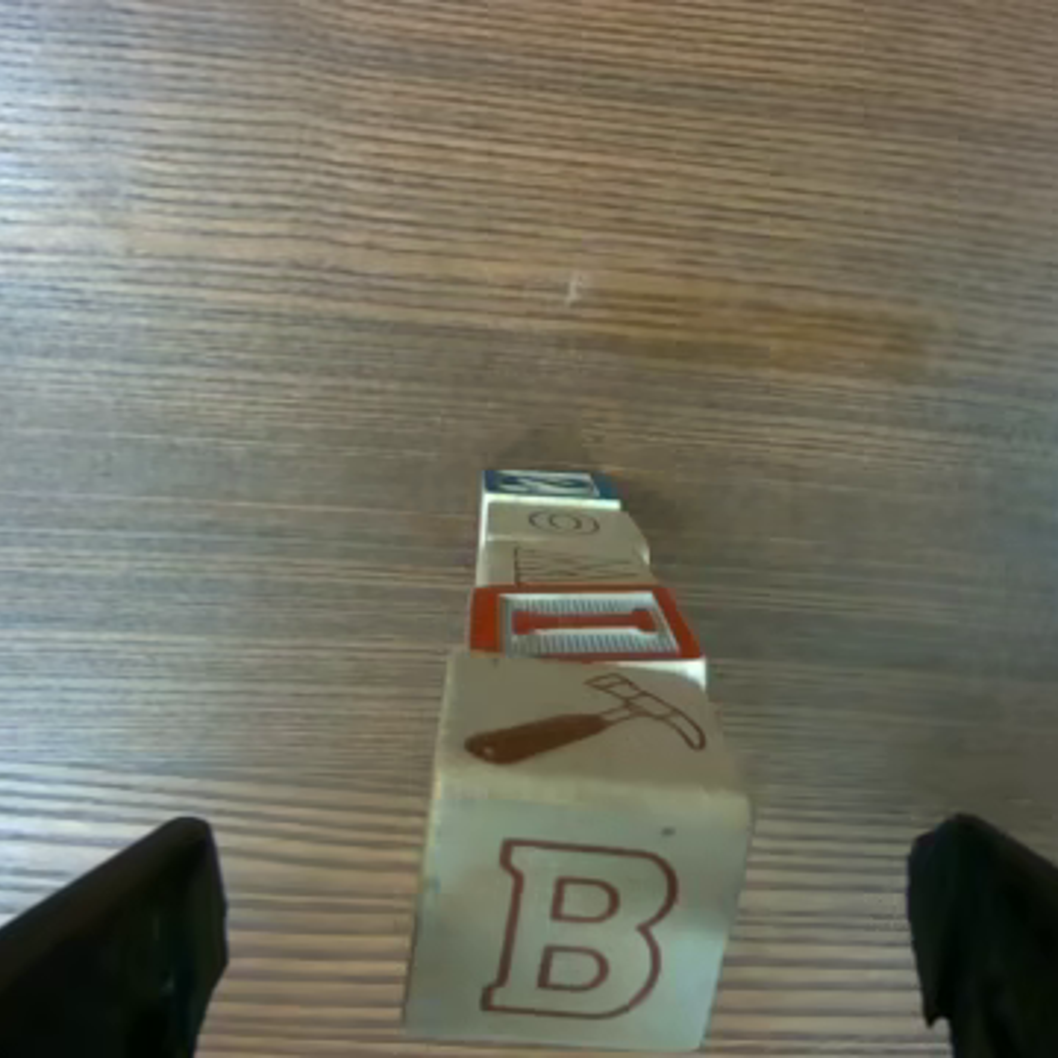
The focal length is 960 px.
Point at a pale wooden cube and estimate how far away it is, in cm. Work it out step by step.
Pixel: (592, 806)
Edge pixels: (428, 840), (740, 877)
Apparent size = sqrt((740 - 428)^2 + (877 - 840)^2) = 314 px
True size ≈ 3.0 cm
Distance = focal length * true size / apparent size = 960 * 3.0 / 314 = 9.2 cm
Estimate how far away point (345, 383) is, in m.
0.221
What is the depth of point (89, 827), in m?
0.244
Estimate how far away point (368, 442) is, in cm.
22.5
